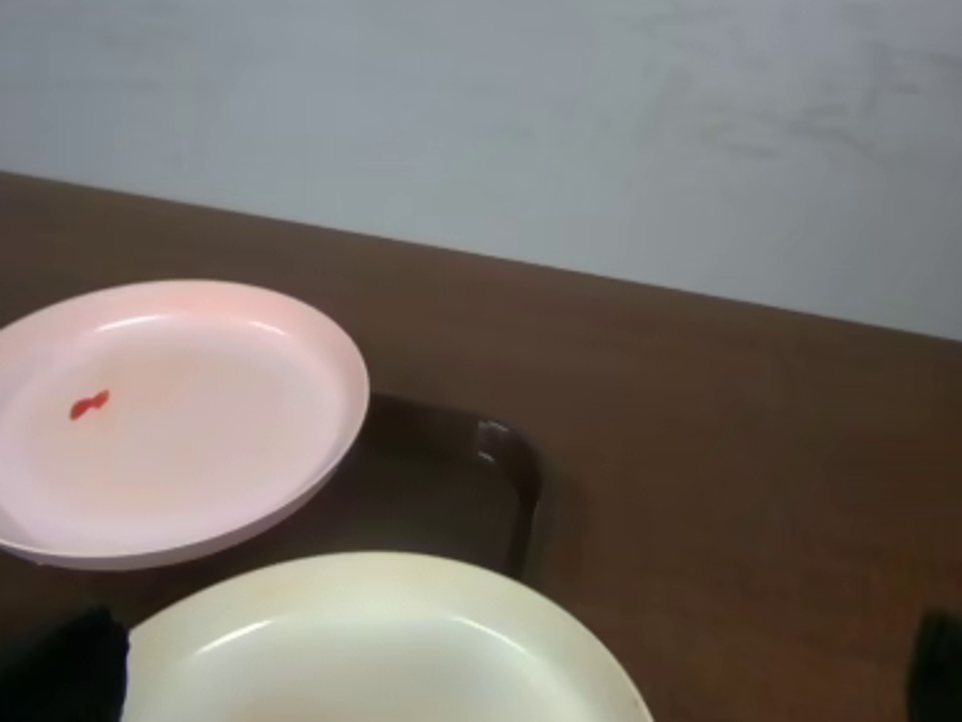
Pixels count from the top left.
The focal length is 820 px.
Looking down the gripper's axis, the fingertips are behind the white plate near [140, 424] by 26.1 cm.
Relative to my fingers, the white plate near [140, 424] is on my left.
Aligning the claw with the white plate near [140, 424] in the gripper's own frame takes 17.6 cm to the left and 12.2 cm down.
